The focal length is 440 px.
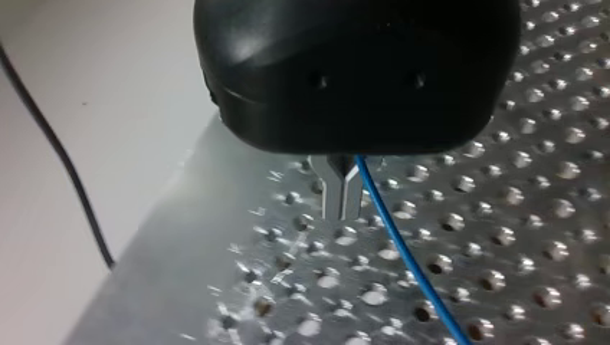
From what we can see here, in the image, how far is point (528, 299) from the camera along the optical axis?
166mm

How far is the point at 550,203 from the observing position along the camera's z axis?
0.185m

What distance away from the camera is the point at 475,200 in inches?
7.50

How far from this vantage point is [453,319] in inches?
6.49

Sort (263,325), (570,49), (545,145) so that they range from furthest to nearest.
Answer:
1. (570,49)
2. (545,145)
3. (263,325)

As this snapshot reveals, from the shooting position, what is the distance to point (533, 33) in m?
0.237

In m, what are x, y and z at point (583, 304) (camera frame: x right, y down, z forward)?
(0.102, 0.044, 0.163)

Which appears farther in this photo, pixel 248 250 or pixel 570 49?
pixel 570 49

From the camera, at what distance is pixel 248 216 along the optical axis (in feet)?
0.660

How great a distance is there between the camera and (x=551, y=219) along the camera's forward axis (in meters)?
0.182

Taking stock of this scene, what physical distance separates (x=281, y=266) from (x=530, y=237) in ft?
0.338

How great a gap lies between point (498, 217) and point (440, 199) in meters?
0.024

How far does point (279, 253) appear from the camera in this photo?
0.620 ft

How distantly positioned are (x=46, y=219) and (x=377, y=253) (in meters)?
0.171

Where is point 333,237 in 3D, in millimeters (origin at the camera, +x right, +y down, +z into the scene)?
(10, 23, 190)

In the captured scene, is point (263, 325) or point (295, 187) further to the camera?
point (295, 187)

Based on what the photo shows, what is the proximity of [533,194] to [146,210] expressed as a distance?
179 millimetres

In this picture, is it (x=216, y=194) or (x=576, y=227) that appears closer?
(x=576, y=227)

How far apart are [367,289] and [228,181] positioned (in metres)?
0.085

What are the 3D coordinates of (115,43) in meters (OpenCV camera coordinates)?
(-0.130, -0.095, 0.293)

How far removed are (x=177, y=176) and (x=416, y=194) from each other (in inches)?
4.62

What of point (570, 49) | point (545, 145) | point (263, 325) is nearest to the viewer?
point (263, 325)

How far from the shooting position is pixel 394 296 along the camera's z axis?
0.173 meters
